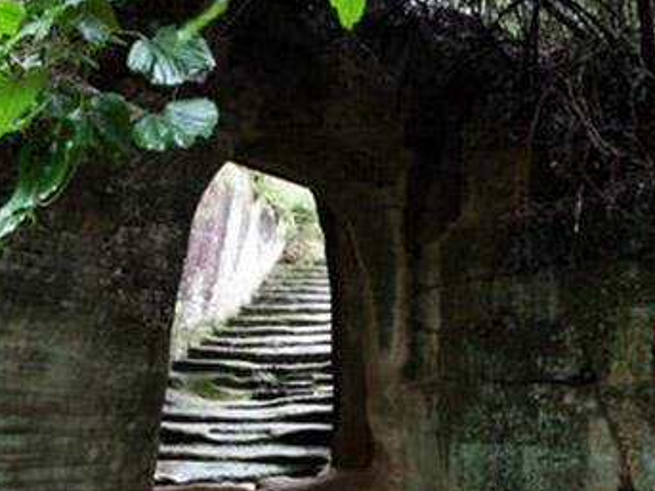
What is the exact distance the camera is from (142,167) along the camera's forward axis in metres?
3.45

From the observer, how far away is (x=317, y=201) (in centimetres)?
526

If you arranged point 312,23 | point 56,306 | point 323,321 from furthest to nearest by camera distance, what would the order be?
point 323,321 → point 312,23 → point 56,306

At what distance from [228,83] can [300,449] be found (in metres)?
3.21

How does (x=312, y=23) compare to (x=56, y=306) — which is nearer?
(x=56, y=306)

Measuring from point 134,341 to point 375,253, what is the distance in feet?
5.87

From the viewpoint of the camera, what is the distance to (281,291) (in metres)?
10.5

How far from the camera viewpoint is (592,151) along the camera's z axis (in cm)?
366

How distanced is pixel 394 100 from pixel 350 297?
164 centimetres

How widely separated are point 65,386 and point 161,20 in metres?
1.65

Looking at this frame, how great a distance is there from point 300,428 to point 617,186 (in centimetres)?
355

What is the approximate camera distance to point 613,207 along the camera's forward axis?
3.42 metres

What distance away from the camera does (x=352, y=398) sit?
17.6 ft

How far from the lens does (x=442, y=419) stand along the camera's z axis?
166 inches

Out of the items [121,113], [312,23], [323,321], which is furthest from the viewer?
[323,321]

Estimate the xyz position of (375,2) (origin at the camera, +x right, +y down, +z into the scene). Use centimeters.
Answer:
(24, -122, 384)

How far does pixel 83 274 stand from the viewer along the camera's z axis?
3.28 metres

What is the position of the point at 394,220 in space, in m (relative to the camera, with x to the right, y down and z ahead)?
(0.42, -0.15, 4.67)

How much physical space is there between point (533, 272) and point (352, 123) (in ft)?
4.26

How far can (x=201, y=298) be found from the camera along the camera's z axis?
842 centimetres

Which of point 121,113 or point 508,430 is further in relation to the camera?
point 508,430

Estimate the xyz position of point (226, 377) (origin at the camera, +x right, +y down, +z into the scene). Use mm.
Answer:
(-1021, 1335, 7545)

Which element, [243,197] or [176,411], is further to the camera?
[243,197]
